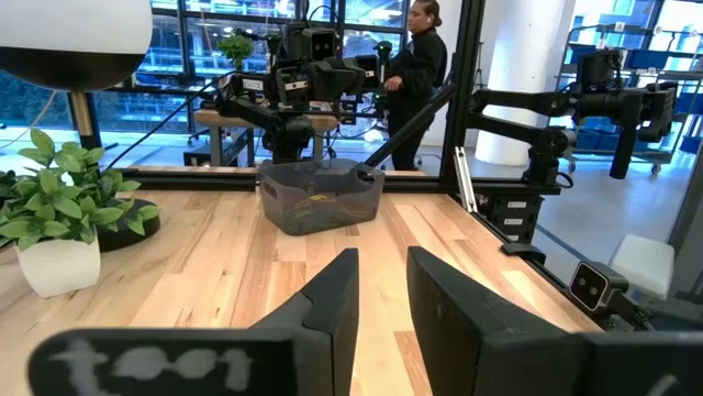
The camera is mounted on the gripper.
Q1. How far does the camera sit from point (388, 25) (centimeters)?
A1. 372.8 centimeters

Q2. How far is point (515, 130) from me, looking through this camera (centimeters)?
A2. 84.3 centimeters

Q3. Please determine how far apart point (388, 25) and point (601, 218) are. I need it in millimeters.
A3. 2743 millimeters

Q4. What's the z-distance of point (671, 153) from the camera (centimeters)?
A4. 424.0 centimeters

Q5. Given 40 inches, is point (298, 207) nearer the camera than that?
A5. yes

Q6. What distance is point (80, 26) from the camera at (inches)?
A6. 15.0 inches

